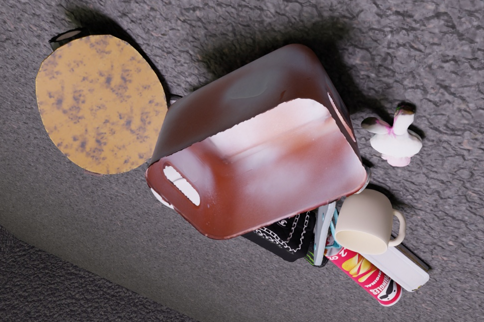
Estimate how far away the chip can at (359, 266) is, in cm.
105.8
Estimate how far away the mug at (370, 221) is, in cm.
82.9
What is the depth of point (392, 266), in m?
0.935
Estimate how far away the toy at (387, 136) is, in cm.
68.0
